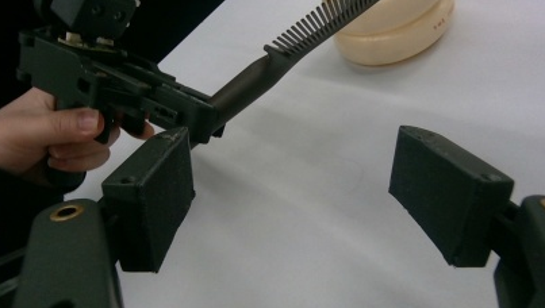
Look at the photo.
In camera coordinates, pixel (x=423, y=158) has a depth of 8.7 cm.
In camera coordinates, the comb near (x=310, y=26) has a depth of 15.5 cm.
Comparing how far pixel (x=225, y=166) and the cup near (x=405, y=30) are from the camera, the nearer is the cup near (x=405, y=30).
The camera is separated from pixel (x=456, y=272) by 14.8 cm.
The estimated depth of pixel (x=179, y=123) from the camera is 17.3 cm.
The z-distance from the camera to pixel (x=194, y=250) is 23.2 cm.
The camera sees pixel (x=219, y=165) at a depth of 28.0 cm.
From where the picture was taken, pixel (x=81, y=172) is about 22.7 cm away.
